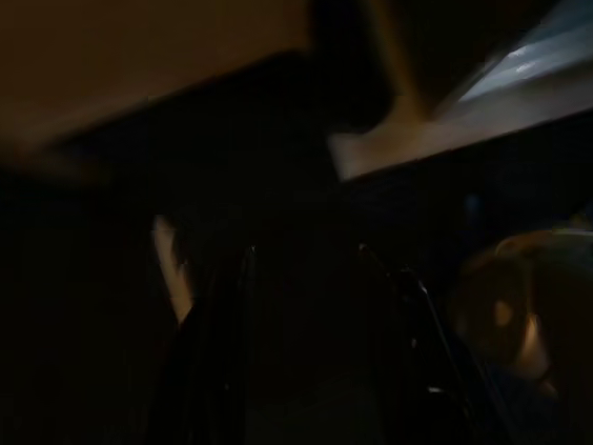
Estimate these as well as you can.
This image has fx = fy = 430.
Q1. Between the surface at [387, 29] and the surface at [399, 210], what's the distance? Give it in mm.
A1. 256 millimetres.

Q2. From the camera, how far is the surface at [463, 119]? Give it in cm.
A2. 60.1 centimetres.

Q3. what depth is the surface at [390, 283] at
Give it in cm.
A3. 8.9 centimetres.

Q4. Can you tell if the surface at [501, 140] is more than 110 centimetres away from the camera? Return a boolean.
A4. False

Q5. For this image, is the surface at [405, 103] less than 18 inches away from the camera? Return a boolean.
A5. False

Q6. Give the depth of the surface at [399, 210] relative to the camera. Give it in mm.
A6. 610 millimetres.

